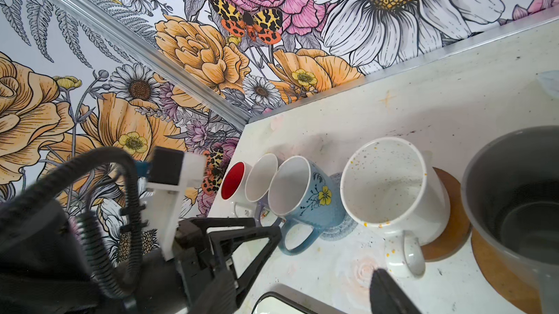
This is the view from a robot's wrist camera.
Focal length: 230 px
remaining gripper advance to the grey cup at pixel (558, 210)? Use a full sentence.
=> Projected onto the approach axis, the distance from the fingertips to the grey cup at pixel (558, 210) comes to 9.2 cm.
The grey cup at pixel (558, 210), left or right of the fingertips, and how much? Use a full sentence.
=> The lateral offset of the grey cup at pixel (558, 210) from the gripper fingertips is 22.2 cm to the right.
